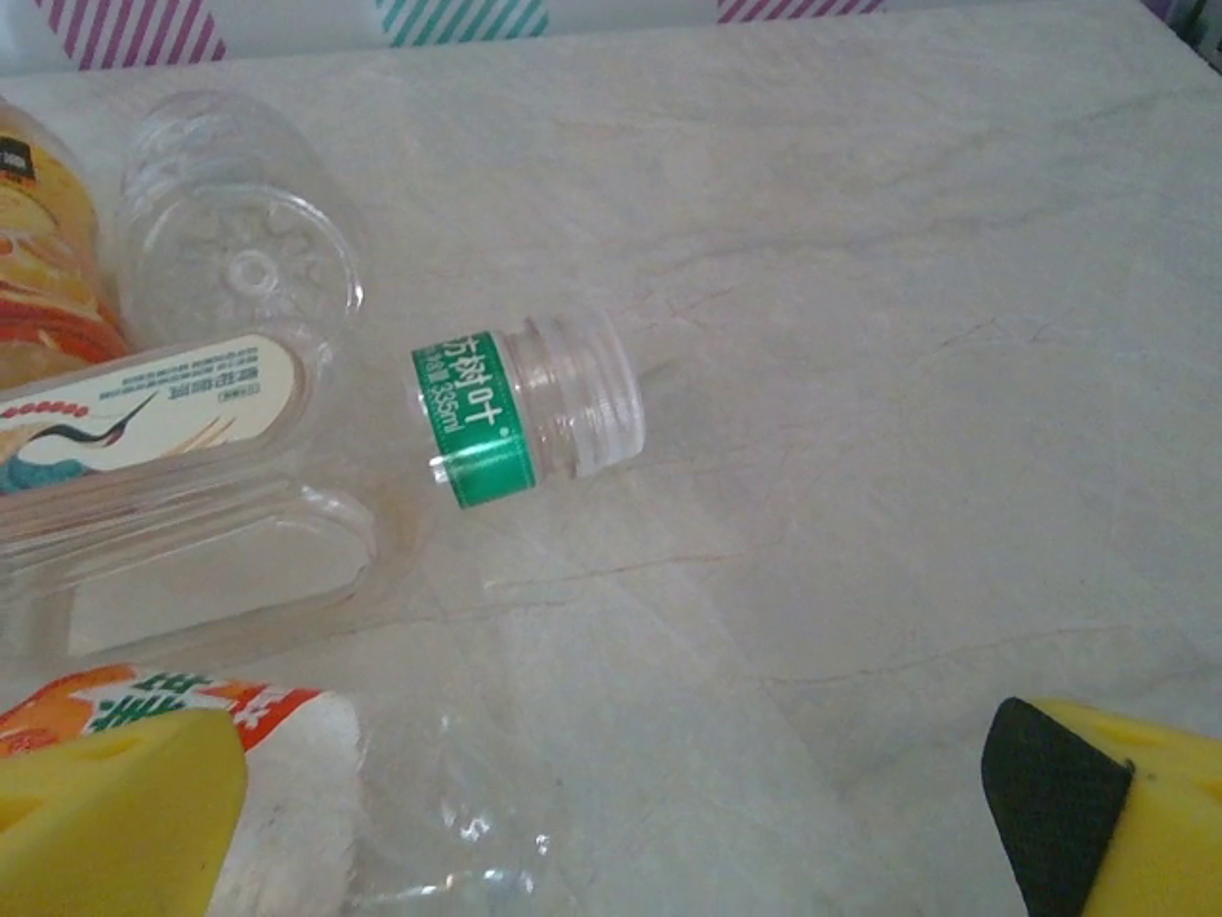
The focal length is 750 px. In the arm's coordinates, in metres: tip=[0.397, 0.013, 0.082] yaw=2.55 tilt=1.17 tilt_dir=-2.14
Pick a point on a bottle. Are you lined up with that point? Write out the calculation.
Bottle: at (58, 319)
Where the gripper would land if it went straight down: (633, 874)
Gap right in the image ≈ -0.136 m
Gap up in the image ≈ 0.112 m
Image right, in the arm's axes = (cos(yaw), sin(yaw)) = (cos(2.55), sin(2.55)) = (-0.830, 0.558)
Image up, in the arm's axes = (-sin(yaw), cos(yaw)) = (-0.558, -0.830)
Move = gap right × image right + gap up × image up = -0.136 × (-0.830, 0.558) + 0.112 × (-0.558, -0.830) = (0.050, -0.169) m
Target = tip + move = (0.397, 0.013) + (0.050, -0.169) = (0.447, -0.156) m
Distance to move = √(0.050² + (-0.169)²) = 0.176 m
Lined up (within 0.02 m)? 0.176 ≥ 0.02, so no
